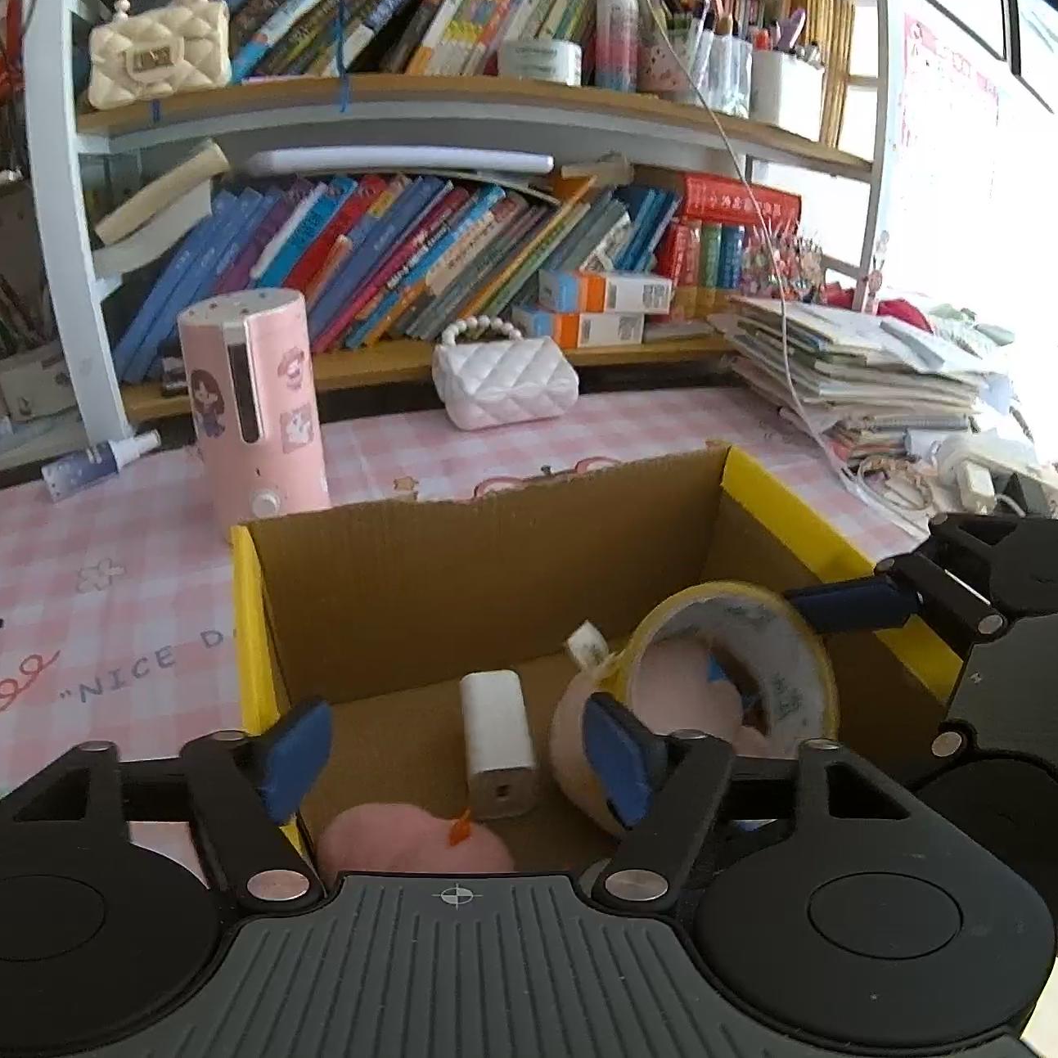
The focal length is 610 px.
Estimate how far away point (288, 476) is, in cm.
37.7
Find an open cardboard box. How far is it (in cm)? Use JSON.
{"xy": [458, 584], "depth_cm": 27.2}
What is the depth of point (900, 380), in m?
0.479
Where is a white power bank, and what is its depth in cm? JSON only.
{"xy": [497, 744], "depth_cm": 23.4}
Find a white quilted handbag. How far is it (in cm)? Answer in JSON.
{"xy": [507, 384], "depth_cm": 52.4}
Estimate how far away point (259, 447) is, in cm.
35.4
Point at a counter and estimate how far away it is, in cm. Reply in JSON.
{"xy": [49, 568], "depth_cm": 38.3}
